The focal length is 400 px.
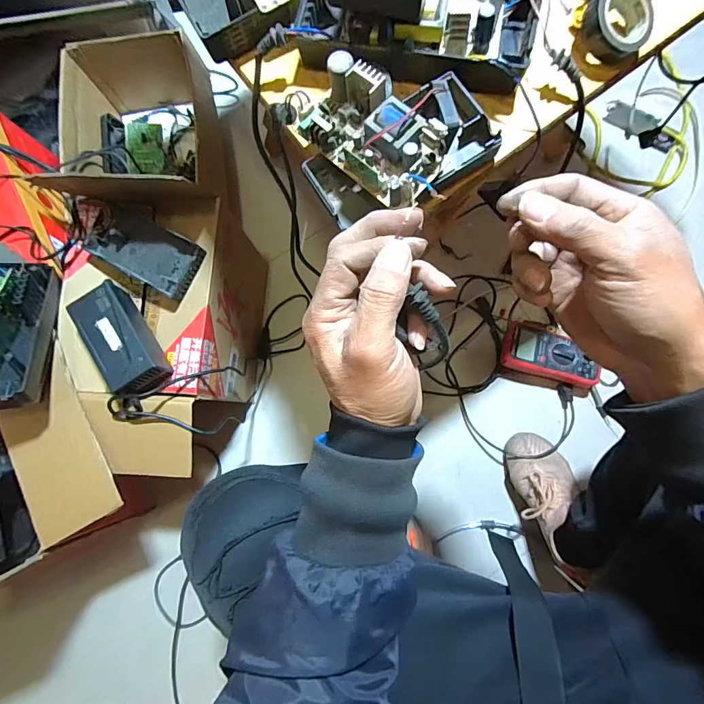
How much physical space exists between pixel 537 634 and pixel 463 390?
0.518 meters

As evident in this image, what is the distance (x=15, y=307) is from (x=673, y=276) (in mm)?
708

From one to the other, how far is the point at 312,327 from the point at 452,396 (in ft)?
2.048

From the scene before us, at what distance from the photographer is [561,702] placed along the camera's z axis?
300 mm

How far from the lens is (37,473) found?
0.576 metres

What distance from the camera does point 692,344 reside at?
215 millimetres

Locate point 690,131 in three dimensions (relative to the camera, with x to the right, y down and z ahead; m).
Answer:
(0.713, -0.465, 0.834)

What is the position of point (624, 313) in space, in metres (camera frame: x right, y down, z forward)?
(0.151, -0.021, 0.218)

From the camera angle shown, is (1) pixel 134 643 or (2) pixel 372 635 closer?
(2) pixel 372 635

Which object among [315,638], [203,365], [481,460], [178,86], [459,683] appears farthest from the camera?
[178,86]

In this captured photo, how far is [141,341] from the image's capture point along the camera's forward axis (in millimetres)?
558

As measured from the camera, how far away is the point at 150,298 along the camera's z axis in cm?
63.6

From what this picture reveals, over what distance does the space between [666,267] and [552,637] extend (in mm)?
304

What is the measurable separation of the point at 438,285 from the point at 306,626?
0.221 meters

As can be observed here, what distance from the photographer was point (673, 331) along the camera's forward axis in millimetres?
212

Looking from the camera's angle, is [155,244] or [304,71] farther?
[155,244]

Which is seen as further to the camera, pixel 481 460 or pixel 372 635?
pixel 481 460

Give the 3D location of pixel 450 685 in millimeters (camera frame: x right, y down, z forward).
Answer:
(78, 266, 316)

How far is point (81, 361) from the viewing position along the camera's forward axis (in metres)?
0.608

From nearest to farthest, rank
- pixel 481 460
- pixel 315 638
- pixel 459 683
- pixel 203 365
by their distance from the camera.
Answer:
pixel 315 638 → pixel 459 683 → pixel 203 365 → pixel 481 460

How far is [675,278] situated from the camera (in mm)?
211

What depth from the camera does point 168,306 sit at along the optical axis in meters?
0.627

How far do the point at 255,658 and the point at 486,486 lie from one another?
64.2cm
